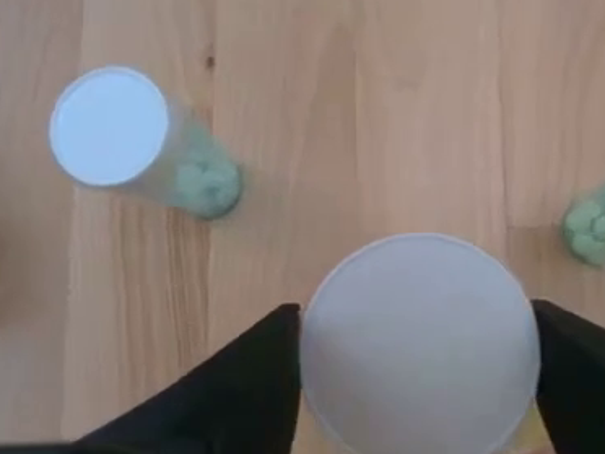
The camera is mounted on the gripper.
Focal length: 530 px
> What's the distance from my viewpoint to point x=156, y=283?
176 mm
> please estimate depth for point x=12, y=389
179 mm
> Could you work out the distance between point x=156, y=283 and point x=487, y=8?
140 mm
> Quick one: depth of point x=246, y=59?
181 mm
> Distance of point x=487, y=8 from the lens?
170 mm
